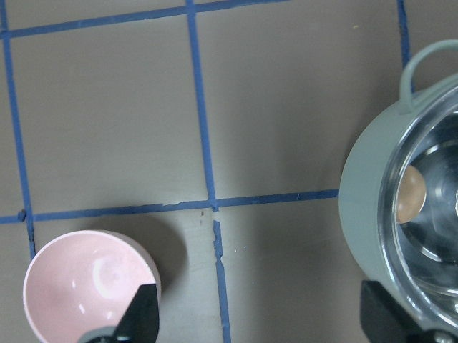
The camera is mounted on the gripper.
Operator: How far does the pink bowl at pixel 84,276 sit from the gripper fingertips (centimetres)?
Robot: The fingertips are 31.9 centimetres from the pink bowl at pixel 84,276.
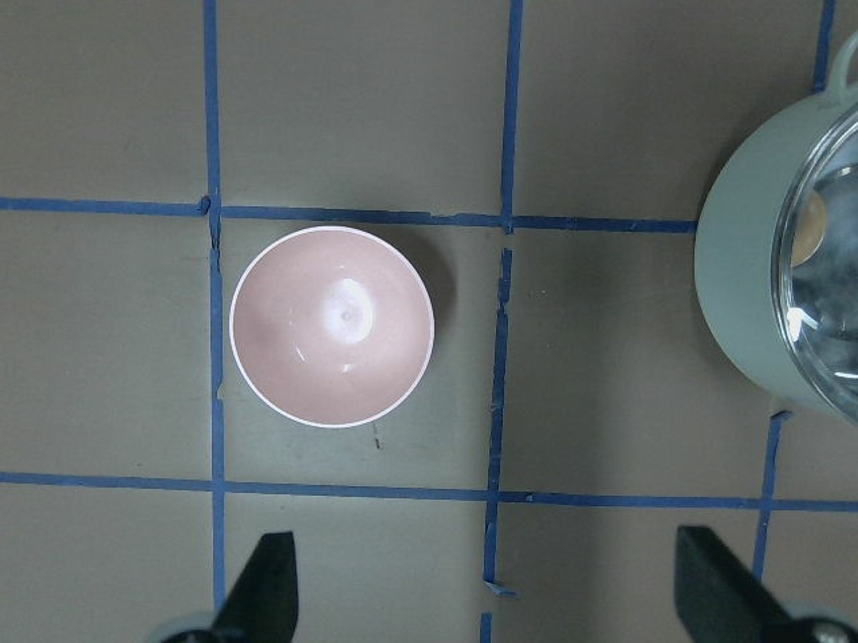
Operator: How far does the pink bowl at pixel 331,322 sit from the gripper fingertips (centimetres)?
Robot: The fingertips are 36.4 centimetres from the pink bowl at pixel 331,322.
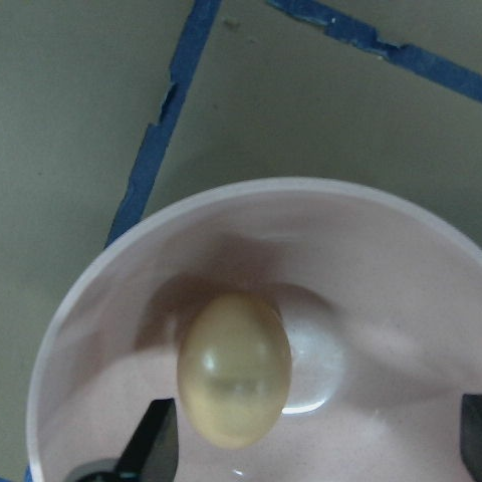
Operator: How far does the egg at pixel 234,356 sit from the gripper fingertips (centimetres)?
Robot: The fingertips are 3.3 centimetres from the egg at pixel 234,356.
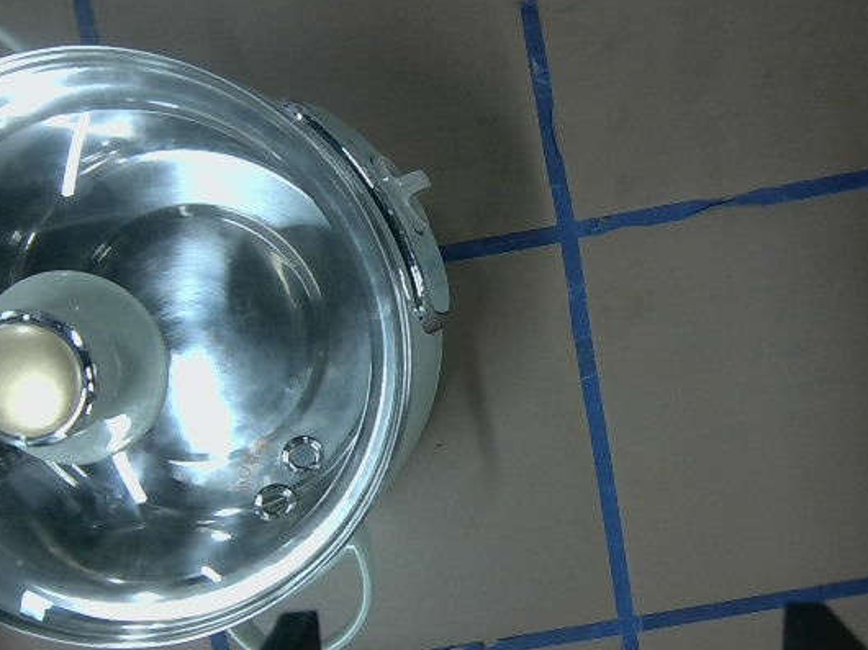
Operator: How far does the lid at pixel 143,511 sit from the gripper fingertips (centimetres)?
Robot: The fingertips are 27.7 centimetres from the lid at pixel 143,511.
